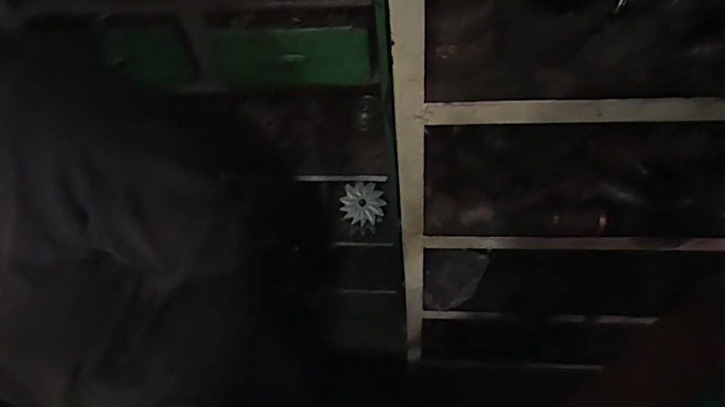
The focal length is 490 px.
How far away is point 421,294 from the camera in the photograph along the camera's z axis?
1.13m

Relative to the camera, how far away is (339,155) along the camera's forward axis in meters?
1.16

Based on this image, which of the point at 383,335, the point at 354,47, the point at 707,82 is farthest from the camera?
the point at 383,335

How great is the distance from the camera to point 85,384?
1.957 feet

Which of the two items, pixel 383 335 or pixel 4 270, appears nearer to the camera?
pixel 4 270

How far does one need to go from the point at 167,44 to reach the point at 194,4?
8.5 cm

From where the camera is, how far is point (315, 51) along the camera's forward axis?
810mm

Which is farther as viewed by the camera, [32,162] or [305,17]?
[305,17]

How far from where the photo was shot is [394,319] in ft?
5.35

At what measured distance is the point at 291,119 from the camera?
112.9cm

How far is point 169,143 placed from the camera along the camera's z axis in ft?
3.64

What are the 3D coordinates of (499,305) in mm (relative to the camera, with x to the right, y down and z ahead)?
(330, 247, 1187)

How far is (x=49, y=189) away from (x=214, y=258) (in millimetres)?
182

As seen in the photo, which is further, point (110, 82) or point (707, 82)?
point (110, 82)

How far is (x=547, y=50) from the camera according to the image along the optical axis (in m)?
0.68

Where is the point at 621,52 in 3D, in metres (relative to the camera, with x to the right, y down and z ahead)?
(0.327, -0.190, 0.623)

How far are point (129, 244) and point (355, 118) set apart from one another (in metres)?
0.68

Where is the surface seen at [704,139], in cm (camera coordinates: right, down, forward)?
(62.1, -11.7, 89.6)

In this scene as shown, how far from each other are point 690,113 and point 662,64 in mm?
76

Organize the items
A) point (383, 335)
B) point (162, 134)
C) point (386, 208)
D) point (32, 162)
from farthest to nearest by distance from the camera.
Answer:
point (383, 335) → point (386, 208) → point (162, 134) → point (32, 162)

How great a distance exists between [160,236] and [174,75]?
1.424 feet

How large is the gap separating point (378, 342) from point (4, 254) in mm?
1266

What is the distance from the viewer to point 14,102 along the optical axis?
0.43m
